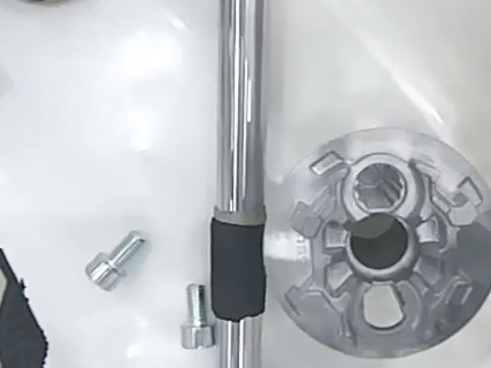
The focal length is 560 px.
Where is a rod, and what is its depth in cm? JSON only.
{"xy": [236, 230], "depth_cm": 17.9}
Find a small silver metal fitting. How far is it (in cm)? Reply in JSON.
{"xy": [108, 268], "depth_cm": 20.3}
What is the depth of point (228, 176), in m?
0.183
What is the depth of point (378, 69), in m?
0.189
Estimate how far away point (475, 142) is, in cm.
19.1
